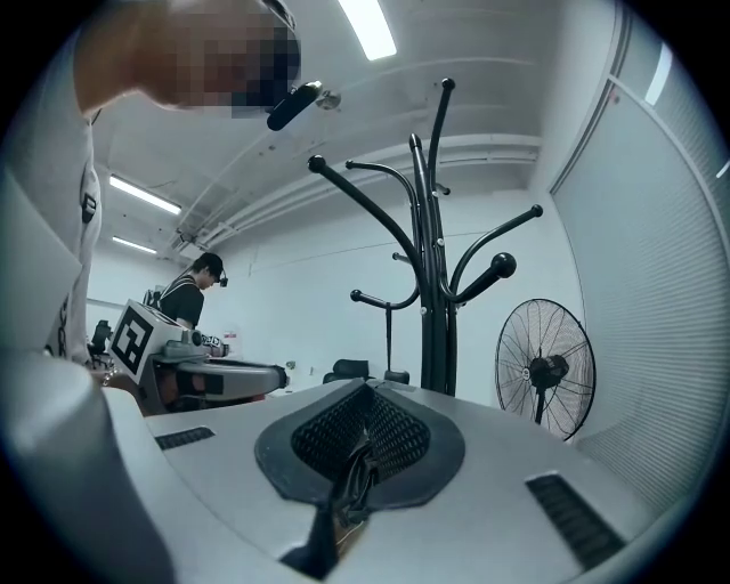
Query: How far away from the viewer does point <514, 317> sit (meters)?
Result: 0.782 m or so.
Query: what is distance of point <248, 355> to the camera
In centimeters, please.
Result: Roughly 202.4 cm.
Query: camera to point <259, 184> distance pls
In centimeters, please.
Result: It's roughly 213.4 cm from the lens.
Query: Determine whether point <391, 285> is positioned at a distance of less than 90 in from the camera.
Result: yep
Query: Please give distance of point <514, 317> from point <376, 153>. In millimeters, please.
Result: Roughly 1594 mm.
